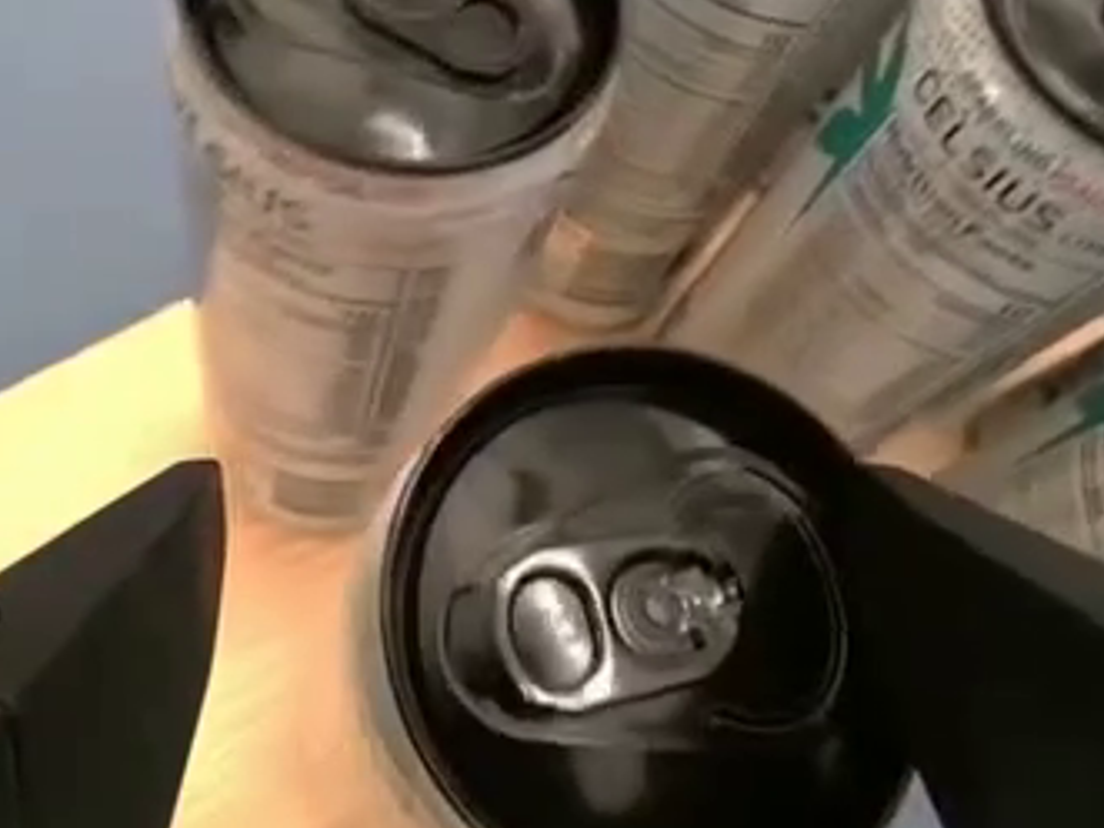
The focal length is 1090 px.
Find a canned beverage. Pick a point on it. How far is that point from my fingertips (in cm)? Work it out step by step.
Where the fingertips would meet: at (563, 514), depth ≈ 10.9 cm
Canned beverage: at (395, 38), depth ≈ 12.7 cm
Ahead = object depth - fingertip depth = 12.7 - 10.9 = 1.8 cm
Right of the fingertips ≈ -1.8 cm
Down from the fingertips ≈ -5.2 cm
Straight-line distance = sqrt(ahead^2 + right^2 + down^2) = sqrt(1.8^2 + (-1.8)^2 + (-5.2)^2) = 5.8 cm
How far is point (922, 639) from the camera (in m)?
0.096
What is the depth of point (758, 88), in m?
0.192
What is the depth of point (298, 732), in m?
0.236
